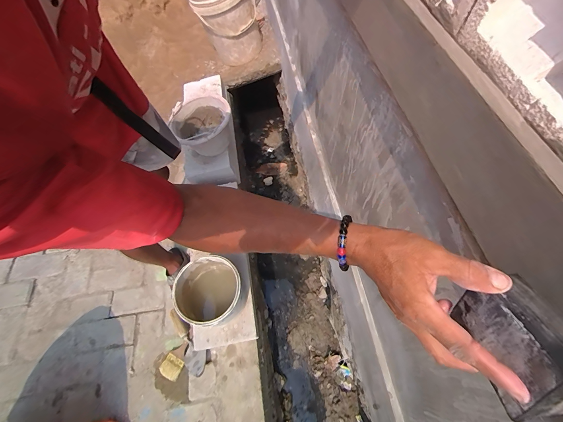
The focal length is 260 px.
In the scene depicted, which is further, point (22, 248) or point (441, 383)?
point (441, 383)

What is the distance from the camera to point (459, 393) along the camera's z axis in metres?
0.37

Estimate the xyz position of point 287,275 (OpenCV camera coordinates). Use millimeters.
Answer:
(31, 327, 1338)

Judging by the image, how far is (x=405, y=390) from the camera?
55.2 centimetres

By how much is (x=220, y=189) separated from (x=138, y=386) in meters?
0.87

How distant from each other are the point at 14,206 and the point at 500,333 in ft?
1.20

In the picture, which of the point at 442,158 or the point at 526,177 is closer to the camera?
the point at 526,177

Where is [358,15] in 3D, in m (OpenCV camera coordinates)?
(0.138, -0.350, 0.473)

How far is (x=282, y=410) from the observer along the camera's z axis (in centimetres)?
102.1

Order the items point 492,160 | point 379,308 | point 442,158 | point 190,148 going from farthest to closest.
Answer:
point 190,148 → point 379,308 → point 442,158 → point 492,160

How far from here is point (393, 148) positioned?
1.489 ft

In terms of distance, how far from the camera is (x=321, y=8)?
71.3 centimetres

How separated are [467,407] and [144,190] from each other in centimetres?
49.5

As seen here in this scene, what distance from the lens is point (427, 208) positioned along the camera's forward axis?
1.262 feet

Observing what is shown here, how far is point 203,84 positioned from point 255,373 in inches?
49.34

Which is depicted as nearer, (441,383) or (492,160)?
(492,160)

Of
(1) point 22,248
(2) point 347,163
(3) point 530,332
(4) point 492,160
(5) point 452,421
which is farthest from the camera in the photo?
(2) point 347,163

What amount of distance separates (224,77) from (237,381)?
1.42m

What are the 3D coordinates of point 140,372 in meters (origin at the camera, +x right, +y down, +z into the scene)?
(-0.466, 0.534, 0.872)

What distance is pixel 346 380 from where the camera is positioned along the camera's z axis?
43.42 inches

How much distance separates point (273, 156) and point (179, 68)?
0.72m

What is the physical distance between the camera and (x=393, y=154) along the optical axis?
0.46 m

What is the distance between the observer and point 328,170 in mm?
877
